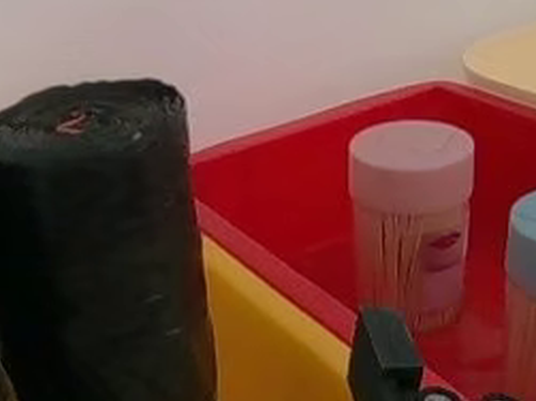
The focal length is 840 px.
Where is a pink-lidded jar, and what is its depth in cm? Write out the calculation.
Position in the image: (411, 169)
Edge pixels: (355, 225), (466, 225)
Size in the image = 466 − 355 = 111 px
True size ≈ 4.3 cm
Distance = focal length × true size / size in the image = 840 × 4.3 / 111 = 32.5 cm
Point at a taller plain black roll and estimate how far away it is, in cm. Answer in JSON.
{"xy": [65, 197], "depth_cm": 17.0}
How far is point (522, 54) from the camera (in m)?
0.534
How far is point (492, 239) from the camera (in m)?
0.406
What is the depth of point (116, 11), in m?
0.437
